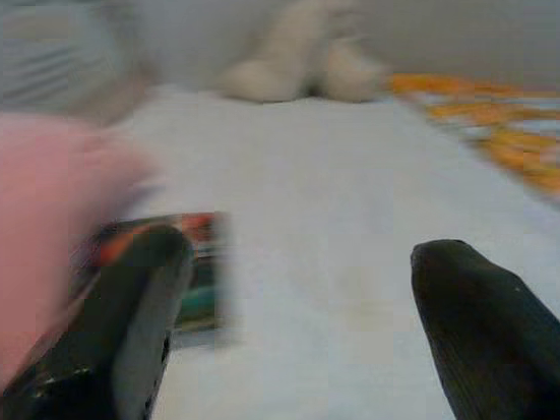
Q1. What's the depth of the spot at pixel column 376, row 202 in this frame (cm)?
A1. The spot at pixel column 376, row 202 sits about 58.7 cm away.

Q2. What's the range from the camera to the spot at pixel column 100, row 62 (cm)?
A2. That's 93.4 cm.

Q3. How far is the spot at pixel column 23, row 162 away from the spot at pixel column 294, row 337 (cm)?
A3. About 28.8 cm apart.

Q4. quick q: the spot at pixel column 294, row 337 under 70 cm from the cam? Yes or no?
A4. yes

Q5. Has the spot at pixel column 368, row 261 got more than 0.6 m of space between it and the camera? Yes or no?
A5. no

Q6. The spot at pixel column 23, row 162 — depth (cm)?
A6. Roughly 37.0 cm from the viewpoint.

